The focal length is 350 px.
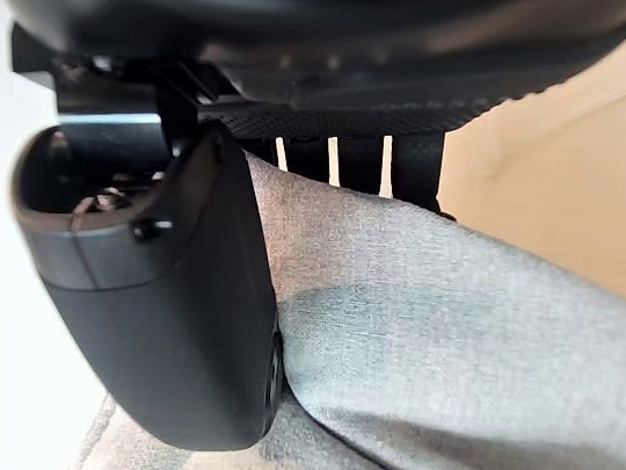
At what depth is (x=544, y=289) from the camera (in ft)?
0.323

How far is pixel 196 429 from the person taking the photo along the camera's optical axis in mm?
73

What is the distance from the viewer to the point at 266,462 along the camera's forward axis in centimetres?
9.7

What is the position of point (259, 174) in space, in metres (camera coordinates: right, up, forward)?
(-0.016, 0.018, 0.103)

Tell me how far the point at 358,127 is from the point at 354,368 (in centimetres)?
6.3

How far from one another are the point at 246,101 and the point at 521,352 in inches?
3.83

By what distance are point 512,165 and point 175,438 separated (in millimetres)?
473

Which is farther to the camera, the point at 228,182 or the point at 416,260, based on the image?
the point at 416,260

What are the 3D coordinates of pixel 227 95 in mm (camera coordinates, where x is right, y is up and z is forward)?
(-16, 26, 65)

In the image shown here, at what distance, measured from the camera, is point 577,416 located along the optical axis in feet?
0.312

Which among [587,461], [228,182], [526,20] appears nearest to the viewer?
[526,20]

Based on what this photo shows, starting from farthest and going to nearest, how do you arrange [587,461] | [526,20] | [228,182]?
[587,461]
[228,182]
[526,20]

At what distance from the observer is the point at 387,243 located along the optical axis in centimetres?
9.4

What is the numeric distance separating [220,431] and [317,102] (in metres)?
0.068

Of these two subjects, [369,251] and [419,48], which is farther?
[369,251]

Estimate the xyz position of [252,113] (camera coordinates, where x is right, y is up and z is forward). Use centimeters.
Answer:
(-1.3, 2.6, 7.4)

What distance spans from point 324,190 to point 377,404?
0.060 metres

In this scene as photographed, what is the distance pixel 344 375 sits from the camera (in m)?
0.095

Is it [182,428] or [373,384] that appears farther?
[373,384]

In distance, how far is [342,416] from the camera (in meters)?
0.096

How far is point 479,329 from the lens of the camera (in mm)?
98

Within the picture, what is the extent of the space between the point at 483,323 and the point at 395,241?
0.113 ft

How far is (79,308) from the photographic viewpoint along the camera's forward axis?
0.053 m
